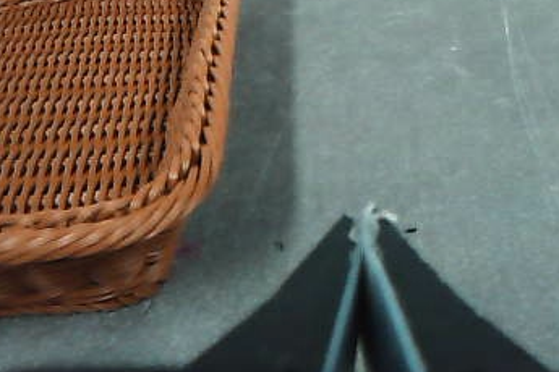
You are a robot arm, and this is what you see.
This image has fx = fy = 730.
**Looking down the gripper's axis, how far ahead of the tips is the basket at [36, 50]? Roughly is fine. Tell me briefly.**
The basket is 0.26 m ahead.

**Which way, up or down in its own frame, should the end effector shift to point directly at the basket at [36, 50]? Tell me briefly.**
Move down.

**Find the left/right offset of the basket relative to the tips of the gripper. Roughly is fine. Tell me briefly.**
I'd say 0.18 m to the left.

